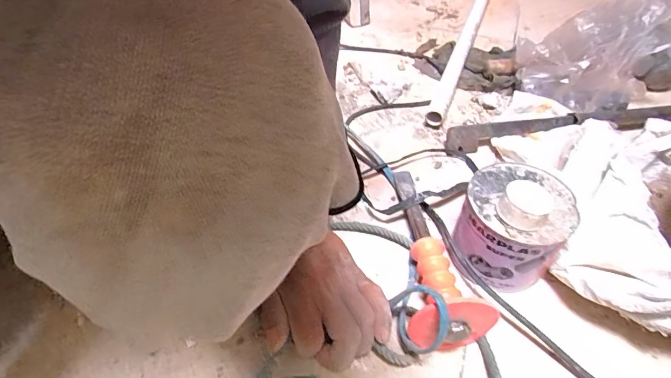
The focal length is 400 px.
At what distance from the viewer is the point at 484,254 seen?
0.379 meters

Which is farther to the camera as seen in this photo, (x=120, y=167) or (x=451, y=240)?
(x=451, y=240)

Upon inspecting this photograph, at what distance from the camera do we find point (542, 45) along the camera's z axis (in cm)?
60.2

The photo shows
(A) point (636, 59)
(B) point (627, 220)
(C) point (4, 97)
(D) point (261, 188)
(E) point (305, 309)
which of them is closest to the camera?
(C) point (4, 97)

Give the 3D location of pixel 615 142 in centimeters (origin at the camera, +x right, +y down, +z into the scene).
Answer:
(36.5, -6.0, 52.3)

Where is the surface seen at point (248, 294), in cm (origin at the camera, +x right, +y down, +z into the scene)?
(-2.7, 3.2, 12.3)

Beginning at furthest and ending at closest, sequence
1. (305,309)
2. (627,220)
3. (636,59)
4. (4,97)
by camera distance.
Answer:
(636,59) → (627,220) → (305,309) → (4,97)

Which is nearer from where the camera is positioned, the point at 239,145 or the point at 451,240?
the point at 239,145

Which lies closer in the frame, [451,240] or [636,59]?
[451,240]

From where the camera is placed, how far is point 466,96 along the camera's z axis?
2.084 ft

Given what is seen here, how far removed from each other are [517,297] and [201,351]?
0.334 metres

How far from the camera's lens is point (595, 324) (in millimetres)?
390

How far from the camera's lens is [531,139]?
1.784 feet

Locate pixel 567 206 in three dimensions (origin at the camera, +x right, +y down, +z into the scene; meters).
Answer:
(0.216, 0.016, 0.373)

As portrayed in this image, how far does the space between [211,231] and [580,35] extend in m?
0.658

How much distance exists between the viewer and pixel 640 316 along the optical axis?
344 mm

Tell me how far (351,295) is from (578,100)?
1.488ft

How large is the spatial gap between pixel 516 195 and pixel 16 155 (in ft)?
1.129

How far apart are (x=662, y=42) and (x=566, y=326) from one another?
0.406m

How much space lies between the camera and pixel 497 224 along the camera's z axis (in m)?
0.358

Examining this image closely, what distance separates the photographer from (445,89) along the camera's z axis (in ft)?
2.063

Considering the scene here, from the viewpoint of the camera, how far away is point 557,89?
579 millimetres

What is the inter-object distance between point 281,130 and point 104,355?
0.370m
